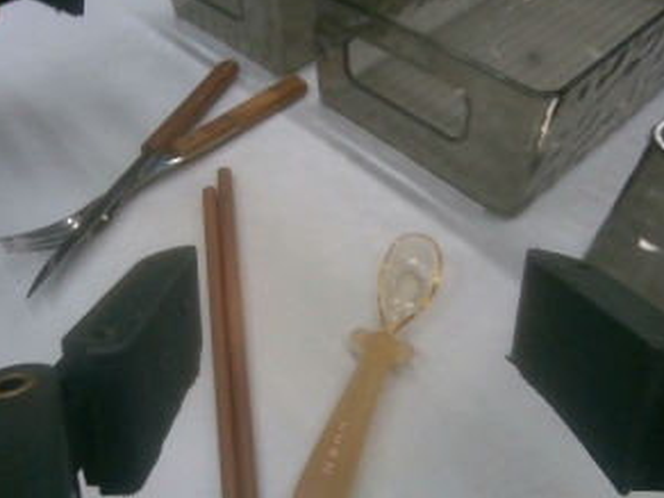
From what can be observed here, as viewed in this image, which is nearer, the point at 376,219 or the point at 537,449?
the point at 537,449

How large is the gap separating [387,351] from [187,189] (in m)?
0.151

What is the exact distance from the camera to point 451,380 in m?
0.206

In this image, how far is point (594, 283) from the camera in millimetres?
84

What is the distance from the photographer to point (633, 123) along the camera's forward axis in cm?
29.1

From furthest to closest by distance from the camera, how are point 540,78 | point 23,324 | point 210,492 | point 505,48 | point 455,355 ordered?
point 505,48, point 540,78, point 23,324, point 455,355, point 210,492

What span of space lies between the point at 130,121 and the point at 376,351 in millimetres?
230

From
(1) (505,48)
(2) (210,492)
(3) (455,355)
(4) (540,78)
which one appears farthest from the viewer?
(1) (505,48)

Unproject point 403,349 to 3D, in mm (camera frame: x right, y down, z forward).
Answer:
(29, 41, 204)

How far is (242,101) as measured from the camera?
12.94 inches

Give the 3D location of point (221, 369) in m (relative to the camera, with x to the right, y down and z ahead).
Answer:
(-0.047, 0.052, 0.211)

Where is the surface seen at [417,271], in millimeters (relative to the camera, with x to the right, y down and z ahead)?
(41, 11, 238)

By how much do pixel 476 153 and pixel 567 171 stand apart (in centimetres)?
6.7

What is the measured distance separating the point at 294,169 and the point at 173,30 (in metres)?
0.197

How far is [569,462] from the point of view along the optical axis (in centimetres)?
18.5

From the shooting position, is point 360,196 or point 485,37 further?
point 485,37

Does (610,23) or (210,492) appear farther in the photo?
(610,23)

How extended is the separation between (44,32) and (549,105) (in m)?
0.405

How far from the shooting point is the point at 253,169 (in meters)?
0.288

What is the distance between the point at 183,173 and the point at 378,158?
11.6 centimetres

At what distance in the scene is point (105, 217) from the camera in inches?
10.47

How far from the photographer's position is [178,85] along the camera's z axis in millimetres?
344

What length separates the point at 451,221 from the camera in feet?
0.840
